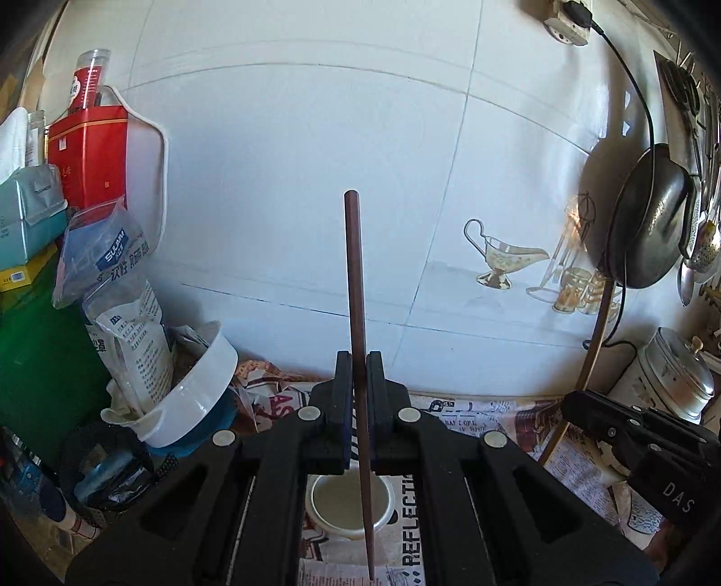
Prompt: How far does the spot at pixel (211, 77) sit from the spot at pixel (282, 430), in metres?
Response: 0.345

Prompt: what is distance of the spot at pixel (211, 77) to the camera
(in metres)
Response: 0.208

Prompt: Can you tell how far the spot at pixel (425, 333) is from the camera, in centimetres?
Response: 36.9

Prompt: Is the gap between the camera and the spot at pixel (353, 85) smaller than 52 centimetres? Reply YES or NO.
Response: YES

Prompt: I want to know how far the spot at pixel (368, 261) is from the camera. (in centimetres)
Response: 32.0

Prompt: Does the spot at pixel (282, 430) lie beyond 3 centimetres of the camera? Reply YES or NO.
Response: YES

